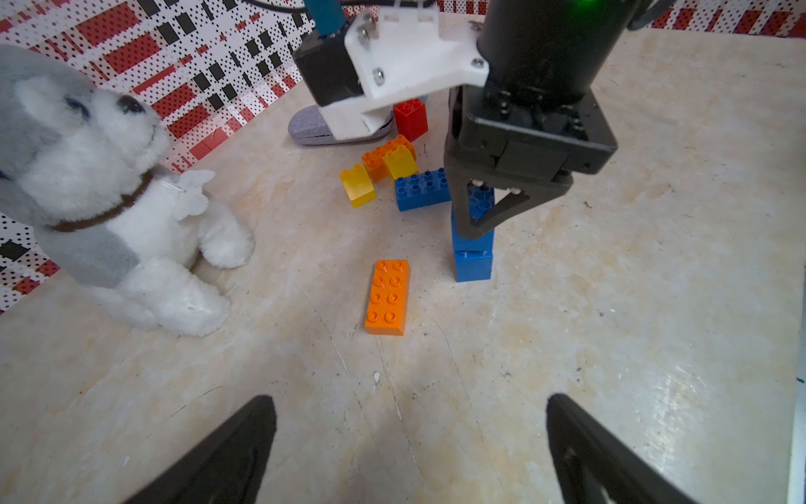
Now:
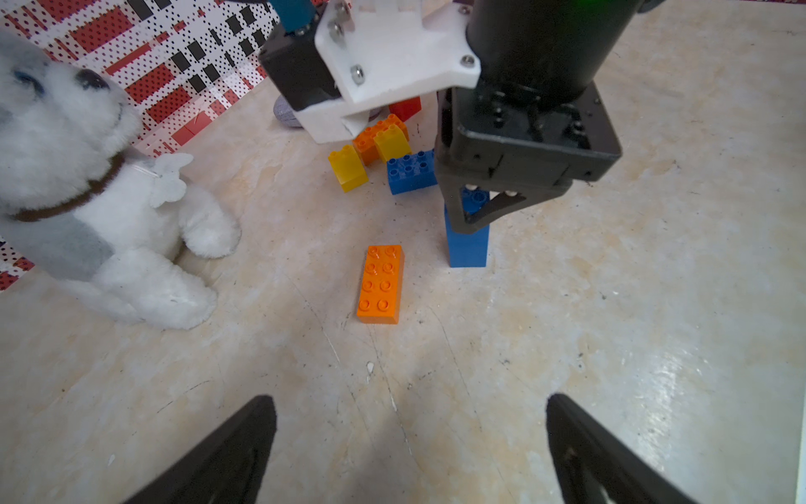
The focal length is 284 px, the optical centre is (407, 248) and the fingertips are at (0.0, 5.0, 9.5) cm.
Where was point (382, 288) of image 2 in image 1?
[389, 301]
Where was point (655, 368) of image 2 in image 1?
[650, 384]
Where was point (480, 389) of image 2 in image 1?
[481, 400]
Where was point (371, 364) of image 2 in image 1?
[377, 374]
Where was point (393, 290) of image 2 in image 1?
[400, 302]
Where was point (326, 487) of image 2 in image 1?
[333, 493]
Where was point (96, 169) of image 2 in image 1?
[129, 185]
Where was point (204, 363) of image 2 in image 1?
[217, 370]
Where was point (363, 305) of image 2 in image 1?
[371, 316]
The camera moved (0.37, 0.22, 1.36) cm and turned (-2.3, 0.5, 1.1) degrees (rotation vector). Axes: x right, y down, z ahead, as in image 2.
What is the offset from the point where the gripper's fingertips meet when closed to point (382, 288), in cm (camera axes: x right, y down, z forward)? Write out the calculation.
Match in image 1: (389, 301)
Lens distortion: small
Corrected for the turn = (389, 301) rotated by (2.3, -0.5, -1.1) degrees = (388, 290)
Shift in x = 388 - 382 = 6 px, too small to triangulate
Depth: about 23.7 cm
Right of the camera: about -2.0 cm
Down from the camera: about 3.2 cm
From the fingertips = (right, down, depth) - fingertips = (-2.0, 3.2, 23.7) - (0.0, 5.0, 9.5) = (-2.0, -1.8, 14.2) cm
Between the fingers? no
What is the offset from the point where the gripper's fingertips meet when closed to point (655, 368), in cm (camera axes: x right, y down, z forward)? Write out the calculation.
Match in image 1: (650, 384)
Lens distortion: small
Corrected for the turn = (650, 384) rotated by (2.3, -0.5, -1.1) degrees = (644, 365)
Shift in x = 644 - 655 = -11 px
Pixels from centre = 644 - 407 = 237 px
Depth = (focal length * move right - pixels from centre * move ahead) / shift = (284 * 0.37 - 237 * 1.36) / (-11) = (105.08 - 322.32) / (-11) = -217.24 / (-11) = 19.7 cm
Right of the camera: about 17.3 cm
Down from the camera: about 7.9 cm
From the fingertips = (right, down, depth) - fingertips = (17.3, 7.9, 19.7) - (0.0, 5.0, 9.5) = (17.3, 2.9, 10.2) cm
Between the fingers? no
